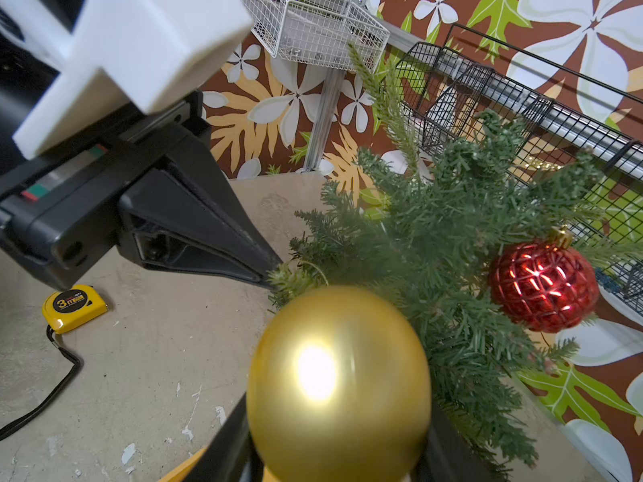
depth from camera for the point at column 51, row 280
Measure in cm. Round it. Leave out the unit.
12

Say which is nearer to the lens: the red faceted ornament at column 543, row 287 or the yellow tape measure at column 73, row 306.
red faceted ornament

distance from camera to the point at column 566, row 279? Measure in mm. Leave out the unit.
144

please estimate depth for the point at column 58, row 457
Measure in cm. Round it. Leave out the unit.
30

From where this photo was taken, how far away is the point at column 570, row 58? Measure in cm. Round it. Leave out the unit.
39

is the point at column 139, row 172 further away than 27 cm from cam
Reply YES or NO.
NO

